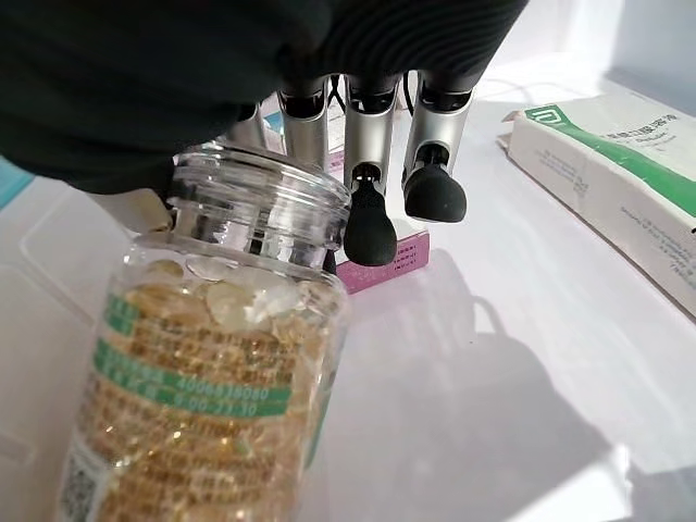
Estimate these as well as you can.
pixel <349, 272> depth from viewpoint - 19 cm.
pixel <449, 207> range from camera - 10 cm.
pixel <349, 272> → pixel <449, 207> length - 10 cm.
